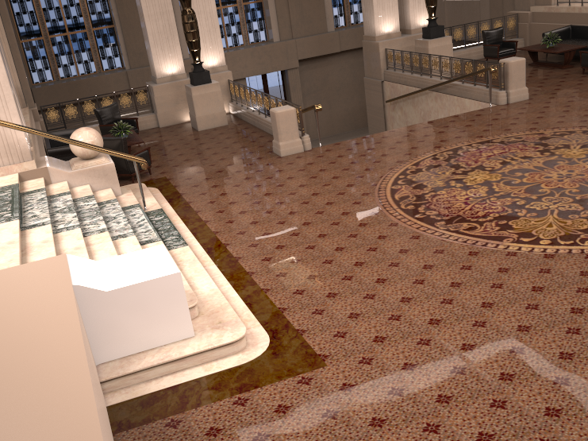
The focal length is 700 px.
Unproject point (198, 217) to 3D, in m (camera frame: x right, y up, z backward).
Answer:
(-1.39, 0.04, -10.19)

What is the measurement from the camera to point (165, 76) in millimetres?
16893

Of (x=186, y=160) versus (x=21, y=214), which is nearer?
(x=21, y=214)

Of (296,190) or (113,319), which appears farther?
(296,190)

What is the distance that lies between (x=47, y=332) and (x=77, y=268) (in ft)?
4.38

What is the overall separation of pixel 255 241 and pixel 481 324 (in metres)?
3.54

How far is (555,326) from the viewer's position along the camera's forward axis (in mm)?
6057

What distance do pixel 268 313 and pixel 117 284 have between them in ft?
5.27

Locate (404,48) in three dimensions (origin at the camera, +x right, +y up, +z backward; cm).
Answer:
(285, 444, -1854)

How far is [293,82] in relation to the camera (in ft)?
81.5

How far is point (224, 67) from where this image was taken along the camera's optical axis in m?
17.3

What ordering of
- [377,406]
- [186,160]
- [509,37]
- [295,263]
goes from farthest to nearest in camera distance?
1. [509,37]
2. [186,160]
3. [295,263]
4. [377,406]

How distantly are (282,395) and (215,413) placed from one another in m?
0.56

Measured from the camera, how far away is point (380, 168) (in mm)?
11238

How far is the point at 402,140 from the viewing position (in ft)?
41.5

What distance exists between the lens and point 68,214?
8.74m

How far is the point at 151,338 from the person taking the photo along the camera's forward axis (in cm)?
632

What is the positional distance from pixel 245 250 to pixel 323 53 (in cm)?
1734

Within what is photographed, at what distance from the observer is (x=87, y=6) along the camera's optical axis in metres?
22.7

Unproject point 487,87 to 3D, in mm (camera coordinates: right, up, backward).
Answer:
(3946, 2686, -14549)

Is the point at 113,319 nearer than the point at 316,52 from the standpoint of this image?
Yes

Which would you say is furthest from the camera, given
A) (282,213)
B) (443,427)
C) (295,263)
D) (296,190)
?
(296,190)

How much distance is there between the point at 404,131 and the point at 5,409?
33.5 feet
